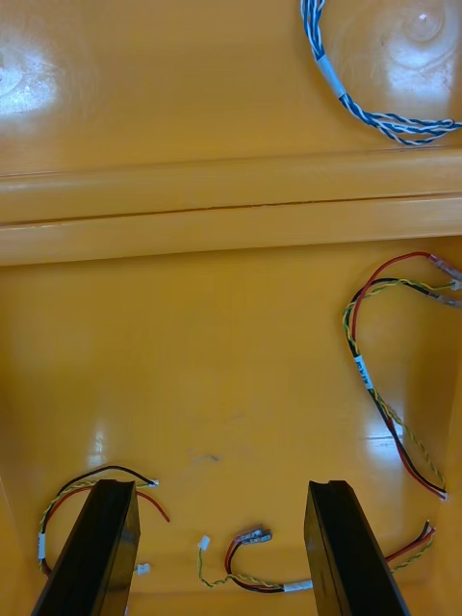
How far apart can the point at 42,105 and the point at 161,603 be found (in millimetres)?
338

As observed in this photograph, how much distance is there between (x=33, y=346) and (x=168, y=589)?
0.693 feet

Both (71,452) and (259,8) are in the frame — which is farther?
(71,452)

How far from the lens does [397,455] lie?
247 mm

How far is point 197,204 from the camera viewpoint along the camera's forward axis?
0.451ft

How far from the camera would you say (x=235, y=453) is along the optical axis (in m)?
0.246

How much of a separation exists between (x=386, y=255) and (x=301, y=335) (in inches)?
2.52

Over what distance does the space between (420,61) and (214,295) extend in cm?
15.2

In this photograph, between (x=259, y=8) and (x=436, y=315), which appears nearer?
(x=259, y=8)

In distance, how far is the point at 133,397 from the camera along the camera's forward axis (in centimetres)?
23.3

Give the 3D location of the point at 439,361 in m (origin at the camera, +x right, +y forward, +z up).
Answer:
(0.130, 0.226, -0.032)

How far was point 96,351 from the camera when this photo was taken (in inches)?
8.80

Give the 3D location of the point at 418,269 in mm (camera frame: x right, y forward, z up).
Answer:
(108, 209, 21)

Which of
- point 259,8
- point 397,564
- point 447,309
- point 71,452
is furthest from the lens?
point 397,564

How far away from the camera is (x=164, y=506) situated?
0.259 metres

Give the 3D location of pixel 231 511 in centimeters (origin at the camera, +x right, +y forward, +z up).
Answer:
(0.6, 26.1, -14.1)

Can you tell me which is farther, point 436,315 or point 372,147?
point 436,315

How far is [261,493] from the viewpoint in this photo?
0.840ft

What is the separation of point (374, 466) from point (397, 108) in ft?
0.702

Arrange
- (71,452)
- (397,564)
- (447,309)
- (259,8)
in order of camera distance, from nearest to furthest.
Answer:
(259,8)
(447,309)
(71,452)
(397,564)

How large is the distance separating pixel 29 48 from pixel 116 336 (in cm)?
14.8

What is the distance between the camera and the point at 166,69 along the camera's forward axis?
0.179 metres

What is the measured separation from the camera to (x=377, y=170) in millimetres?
135
